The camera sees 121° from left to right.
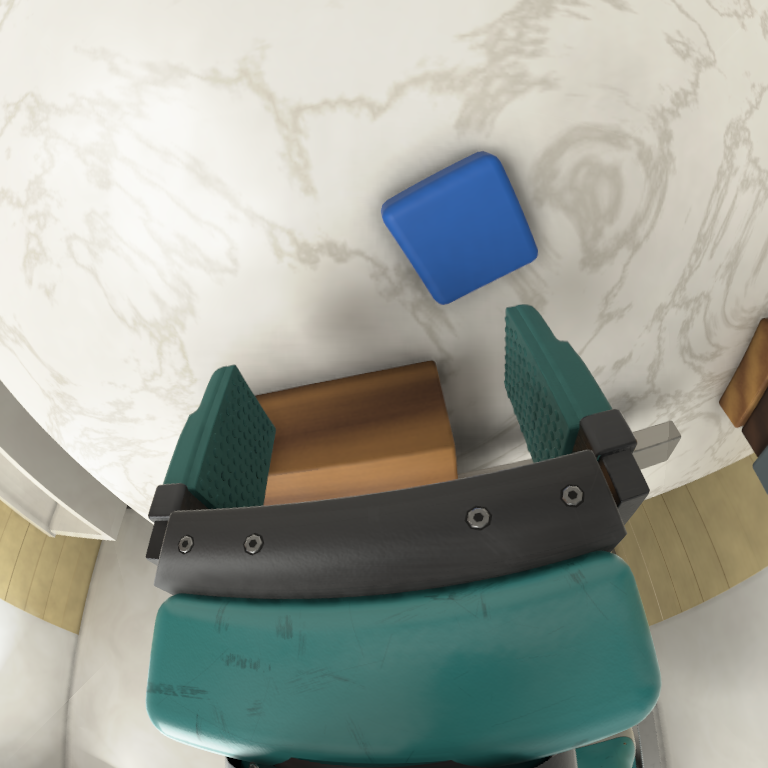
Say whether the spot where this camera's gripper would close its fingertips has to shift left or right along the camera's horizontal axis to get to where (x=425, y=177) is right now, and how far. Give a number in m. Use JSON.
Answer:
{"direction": "right", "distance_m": 0.019}

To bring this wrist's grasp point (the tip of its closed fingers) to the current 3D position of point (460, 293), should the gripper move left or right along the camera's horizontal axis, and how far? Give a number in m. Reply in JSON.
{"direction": "right", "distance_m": 0.034}

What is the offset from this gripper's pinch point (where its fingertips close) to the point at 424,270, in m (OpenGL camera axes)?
(0.019, 0.041, -0.006)

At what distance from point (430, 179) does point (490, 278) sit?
0.047 meters

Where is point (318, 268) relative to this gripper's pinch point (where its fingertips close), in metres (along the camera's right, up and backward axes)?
(-0.026, 0.047, -0.021)

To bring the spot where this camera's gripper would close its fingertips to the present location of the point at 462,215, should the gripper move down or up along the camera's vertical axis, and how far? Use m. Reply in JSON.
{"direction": "up", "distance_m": 0.058}

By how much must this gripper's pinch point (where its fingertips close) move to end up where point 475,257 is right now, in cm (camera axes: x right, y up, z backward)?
(3.9, 4.6, -0.2)

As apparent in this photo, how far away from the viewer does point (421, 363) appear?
0.624 feet

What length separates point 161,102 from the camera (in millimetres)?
92

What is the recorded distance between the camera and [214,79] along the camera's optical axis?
0.091 m

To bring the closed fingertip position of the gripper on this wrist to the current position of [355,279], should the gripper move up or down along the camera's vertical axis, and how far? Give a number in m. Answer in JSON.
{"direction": "up", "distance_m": 0.043}

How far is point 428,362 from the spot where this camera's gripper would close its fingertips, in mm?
64

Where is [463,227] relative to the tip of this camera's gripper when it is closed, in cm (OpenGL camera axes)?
(3.2, 5.5, 0.7)

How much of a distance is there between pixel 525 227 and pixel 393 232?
0.169ft

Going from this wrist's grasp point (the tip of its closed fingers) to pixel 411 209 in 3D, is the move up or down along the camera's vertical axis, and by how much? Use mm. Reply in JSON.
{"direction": "up", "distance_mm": 59}

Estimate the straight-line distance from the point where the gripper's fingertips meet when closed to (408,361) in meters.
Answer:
0.063

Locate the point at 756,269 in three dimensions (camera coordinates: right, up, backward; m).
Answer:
(0.255, 0.078, -0.146)

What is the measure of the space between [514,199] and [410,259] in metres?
0.047

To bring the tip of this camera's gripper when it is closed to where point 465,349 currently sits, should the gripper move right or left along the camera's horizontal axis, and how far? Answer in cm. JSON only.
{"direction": "right", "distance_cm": 4.6}

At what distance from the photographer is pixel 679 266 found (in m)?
0.151
